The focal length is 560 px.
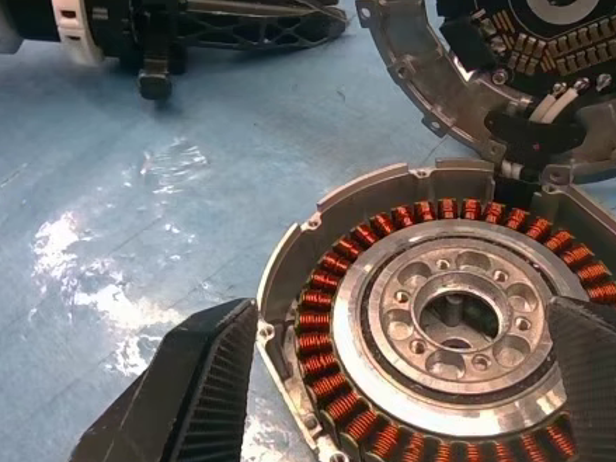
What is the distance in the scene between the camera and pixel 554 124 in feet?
0.44

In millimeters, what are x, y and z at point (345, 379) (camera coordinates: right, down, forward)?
(9, 34, 124)

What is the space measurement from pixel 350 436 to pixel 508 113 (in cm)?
8.8

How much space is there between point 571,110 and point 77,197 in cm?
17.0

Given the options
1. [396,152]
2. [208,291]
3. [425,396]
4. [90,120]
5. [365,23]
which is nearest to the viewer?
[425,396]

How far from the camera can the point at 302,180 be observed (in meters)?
0.20

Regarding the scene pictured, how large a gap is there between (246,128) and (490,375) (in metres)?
0.15

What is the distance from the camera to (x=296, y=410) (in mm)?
123

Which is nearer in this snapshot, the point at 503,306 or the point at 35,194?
the point at 503,306

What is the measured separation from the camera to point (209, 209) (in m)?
0.20

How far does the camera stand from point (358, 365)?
0.408ft

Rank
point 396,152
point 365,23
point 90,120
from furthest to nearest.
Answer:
point 90,120 > point 396,152 > point 365,23

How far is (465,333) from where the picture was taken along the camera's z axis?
148 mm

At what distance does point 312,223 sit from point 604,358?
83 mm

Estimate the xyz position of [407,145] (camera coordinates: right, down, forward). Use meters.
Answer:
(0.037, -0.032, 0.207)

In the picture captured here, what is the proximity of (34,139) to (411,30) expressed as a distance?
17.1cm

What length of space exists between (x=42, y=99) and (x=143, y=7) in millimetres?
67

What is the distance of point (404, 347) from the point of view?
0.12 m

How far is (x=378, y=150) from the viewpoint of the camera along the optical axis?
209 millimetres

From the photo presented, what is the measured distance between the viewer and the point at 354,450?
0.381ft

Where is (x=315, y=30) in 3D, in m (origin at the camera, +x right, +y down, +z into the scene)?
(0.003, -0.089, 0.251)

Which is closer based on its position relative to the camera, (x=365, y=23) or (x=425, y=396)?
(x=425, y=396)
